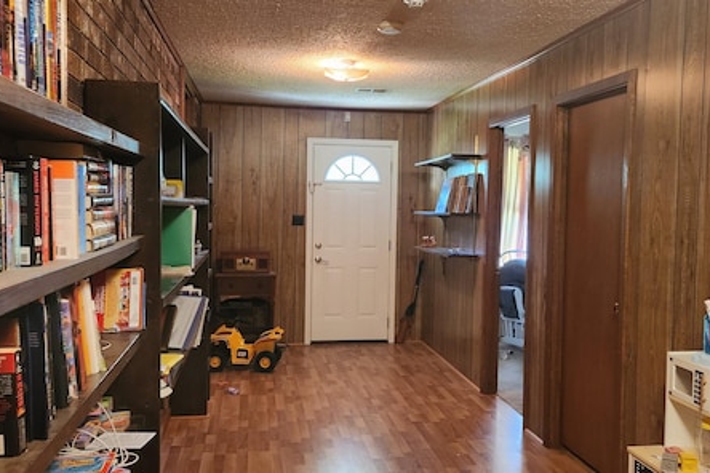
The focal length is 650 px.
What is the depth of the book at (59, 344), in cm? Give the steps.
Endpoints: (57, 293), (66, 406)
True size ≈ 21.9 cm
Size in the image = √((66 − 57)² + (406 − 293)²) = 113 px
Depth = focal length × true size ÷ size in the image = 650 × 21.9 ÷ 113 = 126.0 cm
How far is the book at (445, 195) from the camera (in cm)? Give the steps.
Endpoints: (447, 177), (440, 214)
True size ≈ 31.6 cm
Size in the image = √((447 − 440)² + (214 − 177)²) = 38 px
Depth = focal length × true size ÷ size in the image = 650 × 31.6 ÷ 38 = 540.5 cm
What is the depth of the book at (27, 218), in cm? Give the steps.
Endpoints: (22, 159), (38, 265)
True size ≈ 19.5 cm
Size in the image = √((38 − 22)² + (265 − 159)²) = 107 px
Depth = focal length × true size ÷ size in the image = 650 × 19.5 ÷ 107 = 118.5 cm
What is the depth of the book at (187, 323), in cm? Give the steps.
Endpoints: (191, 295), (184, 351)
True size ≈ 25.4 cm
Size in the image = √((191 − 184)² + (351 − 295)²) = 56 px
Depth = focal length × true size ÷ size in the image = 650 × 25.4 ÷ 56 = 294.8 cm
